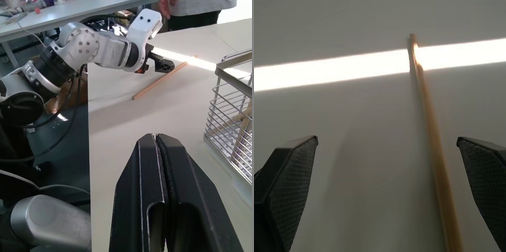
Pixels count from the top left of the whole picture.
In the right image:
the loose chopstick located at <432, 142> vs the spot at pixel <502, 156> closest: the spot at pixel <502, 156>
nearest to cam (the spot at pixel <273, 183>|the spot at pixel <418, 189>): the spot at pixel <273, 183>
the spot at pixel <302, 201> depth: 8cm
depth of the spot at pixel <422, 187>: 12cm
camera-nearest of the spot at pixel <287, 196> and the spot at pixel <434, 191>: the spot at pixel <287, 196>
